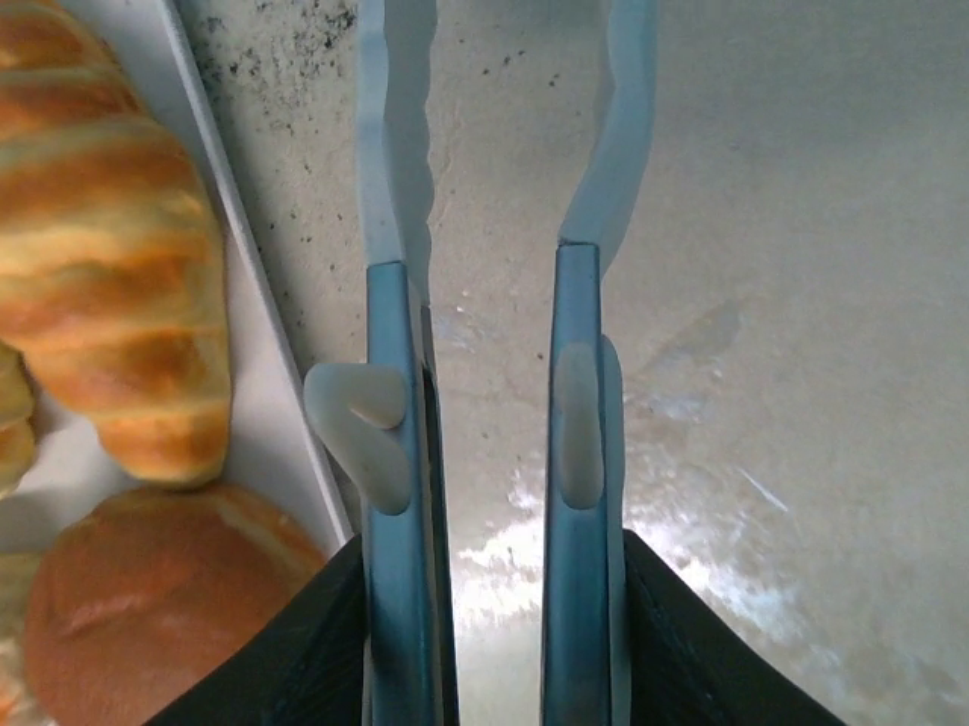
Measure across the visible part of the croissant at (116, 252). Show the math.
Real size ≈ 11.7 cm
Opposite edges: (116, 64), (116, 459)
Size in the image = 459 - 64 = 395 px
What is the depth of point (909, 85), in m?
0.16
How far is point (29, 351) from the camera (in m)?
0.16
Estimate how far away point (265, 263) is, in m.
0.19
